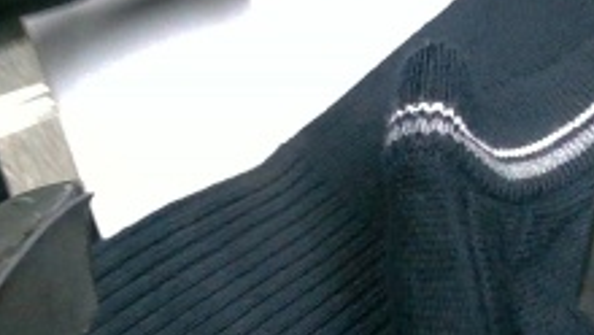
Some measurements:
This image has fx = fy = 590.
From the viewpoint of this photo, the spot at x=336, y=128 is fifteen centimetres away.
The camera sees the spot at x=260, y=228 at a depth of fourteen centimetres.
Along the camera's viewing axis, the spot at x=28, y=147 is one hundred centimetres out.
The spot at x=492, y=82 appears at a camera distance of sixteen centimetres.
The camera sees the spot at x=95, y=17 at a depth of twenty-one centimetres.
In this image, the depth of the spot at x=60, y=306 is roughly eight centimetres.
